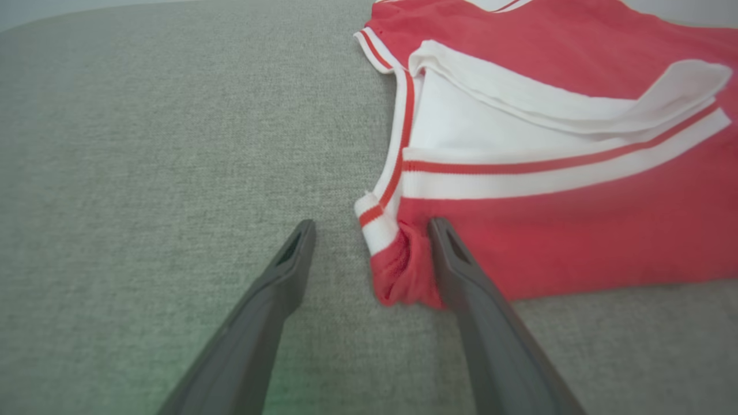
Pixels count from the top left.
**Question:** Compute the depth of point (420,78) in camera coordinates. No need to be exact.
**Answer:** 14 cm.

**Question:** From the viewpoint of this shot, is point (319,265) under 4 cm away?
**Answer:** no

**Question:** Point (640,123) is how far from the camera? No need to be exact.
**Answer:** Estimated at 13 cm.

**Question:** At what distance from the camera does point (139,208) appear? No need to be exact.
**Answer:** Somewhere near 10 cm.

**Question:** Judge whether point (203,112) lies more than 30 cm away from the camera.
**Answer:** no

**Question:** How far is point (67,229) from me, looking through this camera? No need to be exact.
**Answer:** About 10 cm from the camera.

